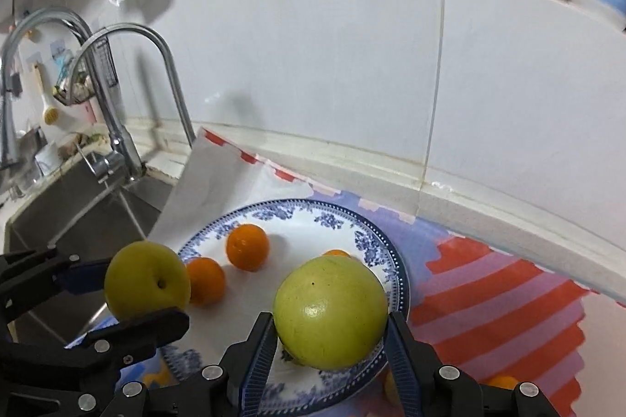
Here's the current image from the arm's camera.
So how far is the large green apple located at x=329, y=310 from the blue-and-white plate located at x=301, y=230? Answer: About 18.6 cm.
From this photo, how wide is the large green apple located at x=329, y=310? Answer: About 4.5 cm.
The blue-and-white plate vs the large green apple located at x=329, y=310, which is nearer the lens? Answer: The large green apple.
